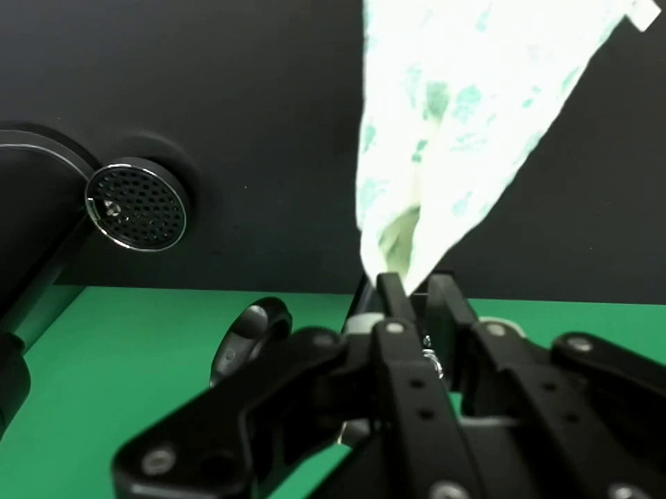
Depth reading at pixel (35, 420)? Reply in plain English.
Roughly 22.9 in from the viewpoint.
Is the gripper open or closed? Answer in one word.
Closed
Farther one, pixel (147, 93) or the spot at (247, 339)? Reply in plain English.
Pixel (147, 93) sits farther back.
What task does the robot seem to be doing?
It seems to be holding up or moving a white cloth with a green pattern.
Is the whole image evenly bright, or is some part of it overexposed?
The pale fabric is overexposed
